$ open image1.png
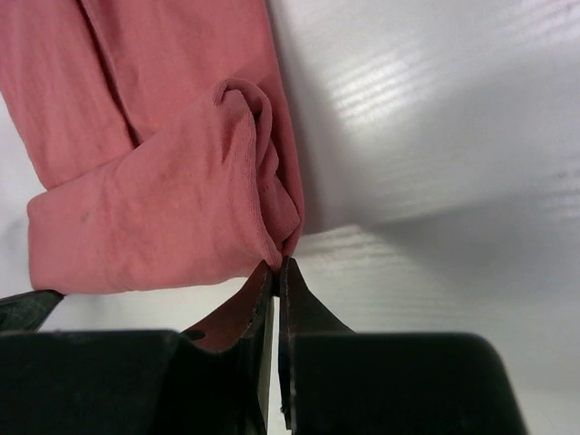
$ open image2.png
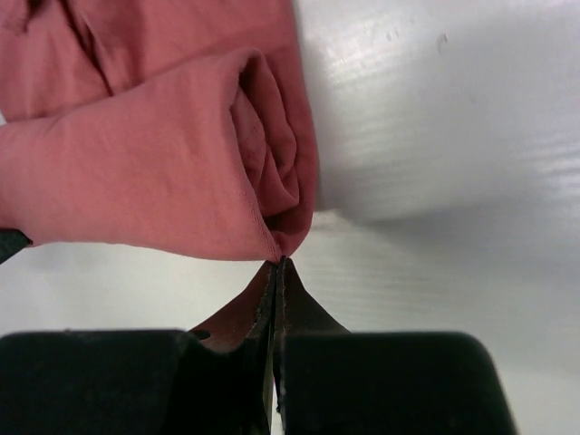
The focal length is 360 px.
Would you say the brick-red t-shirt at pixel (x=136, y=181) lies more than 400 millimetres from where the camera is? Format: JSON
{"estimate": false}

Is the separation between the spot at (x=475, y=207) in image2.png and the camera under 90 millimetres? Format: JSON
{"estimate": false}

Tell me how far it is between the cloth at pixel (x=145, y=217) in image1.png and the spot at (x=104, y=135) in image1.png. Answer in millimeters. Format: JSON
{"estimate_mm": 73}

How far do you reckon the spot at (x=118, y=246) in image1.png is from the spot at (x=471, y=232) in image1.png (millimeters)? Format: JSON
{"estimate_mm": 193}

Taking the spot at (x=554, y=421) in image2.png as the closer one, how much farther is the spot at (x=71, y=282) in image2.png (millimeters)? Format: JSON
{"estimate_mm": 195}

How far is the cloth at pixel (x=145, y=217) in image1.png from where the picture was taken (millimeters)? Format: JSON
{"estimate_mm": 200}

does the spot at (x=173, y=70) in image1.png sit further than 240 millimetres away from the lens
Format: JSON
{"estimate": false}

